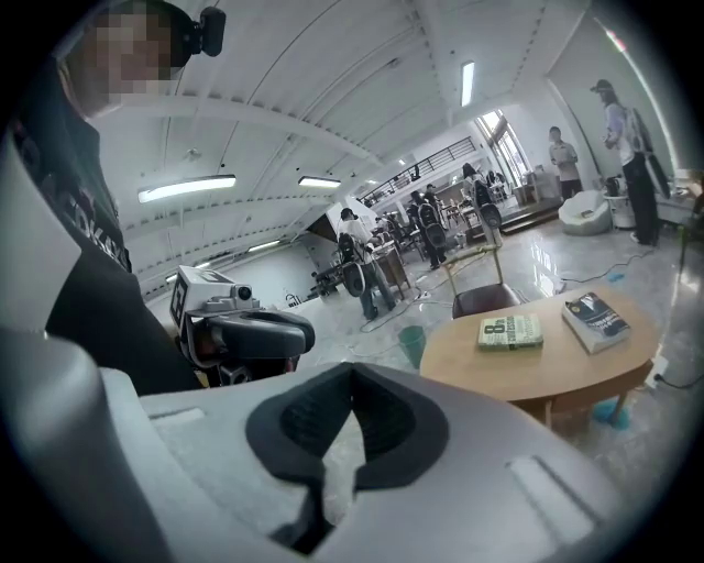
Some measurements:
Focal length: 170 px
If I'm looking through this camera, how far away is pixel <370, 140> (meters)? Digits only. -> 2.729
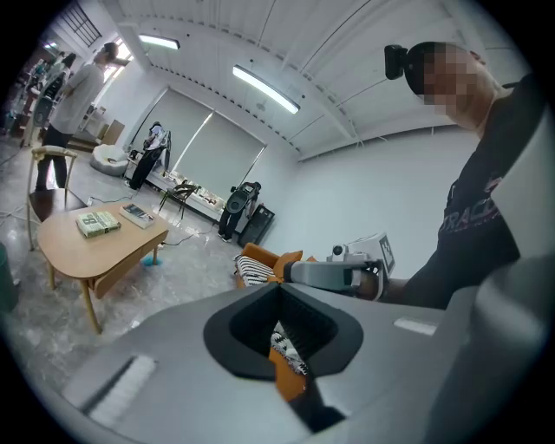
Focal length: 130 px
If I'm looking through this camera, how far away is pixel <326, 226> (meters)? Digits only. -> 1.793
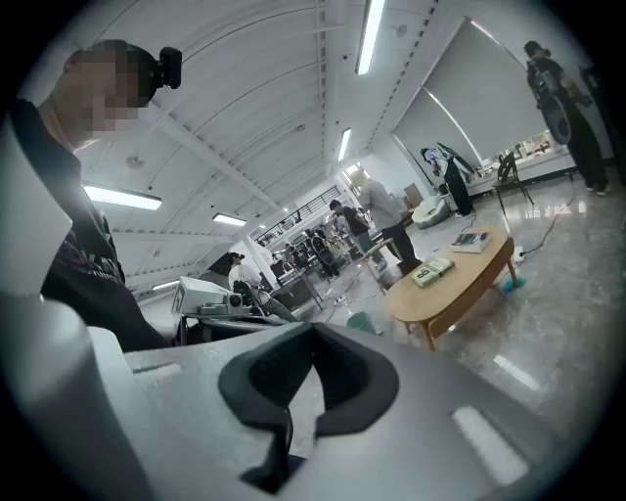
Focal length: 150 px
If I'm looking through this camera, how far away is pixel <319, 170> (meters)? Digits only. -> 4.243
